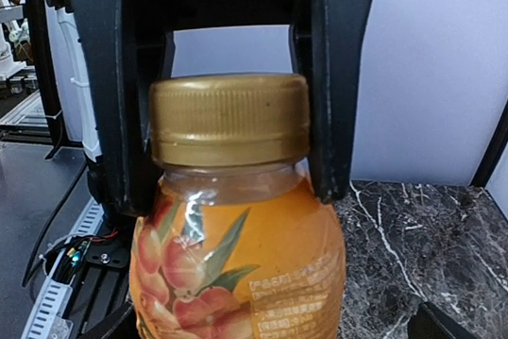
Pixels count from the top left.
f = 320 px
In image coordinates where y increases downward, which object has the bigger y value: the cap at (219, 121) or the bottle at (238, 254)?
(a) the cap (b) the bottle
(b) the bottle
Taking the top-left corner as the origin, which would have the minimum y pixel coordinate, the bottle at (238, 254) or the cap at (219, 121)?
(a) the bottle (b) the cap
(b) the cap
